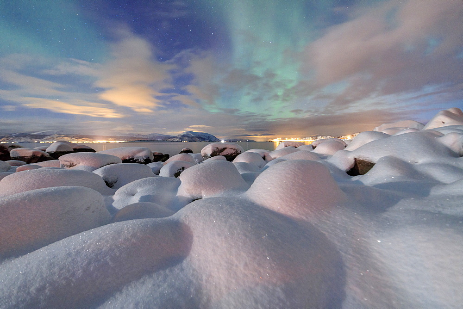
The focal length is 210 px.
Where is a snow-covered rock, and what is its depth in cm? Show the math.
Location: (297, 188)
Opposite edges: (249, 188), (343, 192)
Apparent span = sqrt((343 - 249)**2 + (192 - 188)**2) = 94 px
Real span ~ 85.0 cm
Distance = focal length * real span / apparent span = 210 * 85.0 / 94 = 189.9 cm
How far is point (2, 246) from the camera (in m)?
1.717
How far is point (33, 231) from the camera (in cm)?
182.5
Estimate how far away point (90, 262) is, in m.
1.414
